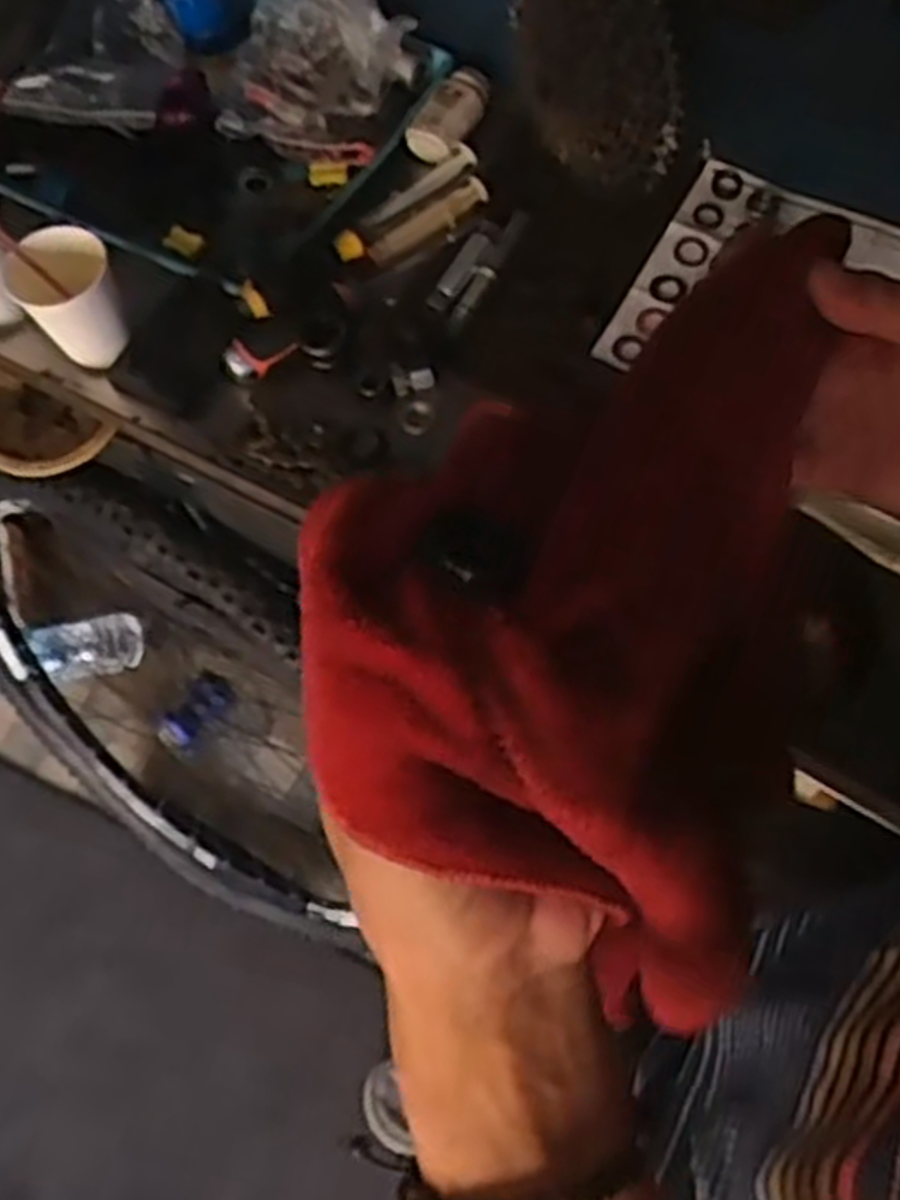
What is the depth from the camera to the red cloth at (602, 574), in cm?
32.9
